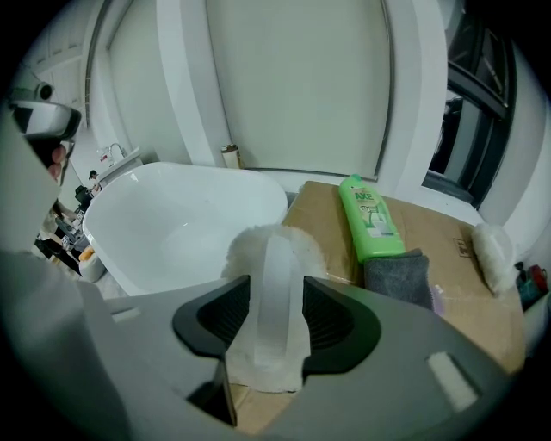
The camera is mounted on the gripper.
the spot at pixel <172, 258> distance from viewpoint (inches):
27
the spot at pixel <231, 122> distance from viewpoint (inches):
24
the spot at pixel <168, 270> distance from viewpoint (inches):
25
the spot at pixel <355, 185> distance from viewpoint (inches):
10
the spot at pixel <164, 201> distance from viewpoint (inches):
31
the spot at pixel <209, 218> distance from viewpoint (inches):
31
